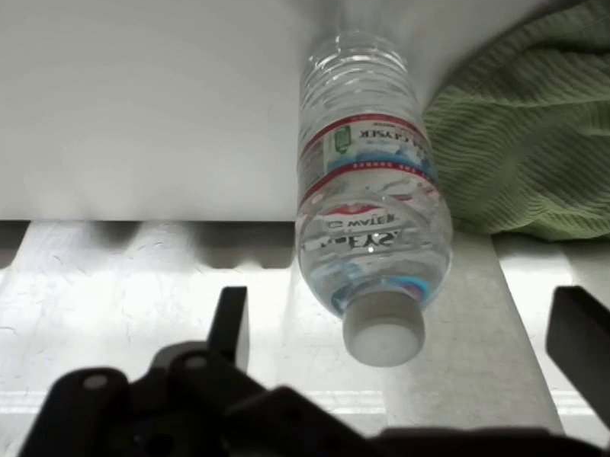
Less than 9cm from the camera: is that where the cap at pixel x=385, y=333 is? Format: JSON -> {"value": false}
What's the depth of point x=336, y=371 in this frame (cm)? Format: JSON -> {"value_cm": 33.4}
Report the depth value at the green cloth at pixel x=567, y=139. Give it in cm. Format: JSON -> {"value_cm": 33.4}
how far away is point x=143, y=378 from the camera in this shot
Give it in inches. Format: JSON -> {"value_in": 4.6}
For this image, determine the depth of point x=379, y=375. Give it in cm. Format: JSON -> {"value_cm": 32.3}
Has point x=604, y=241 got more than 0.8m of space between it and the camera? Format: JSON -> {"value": false}
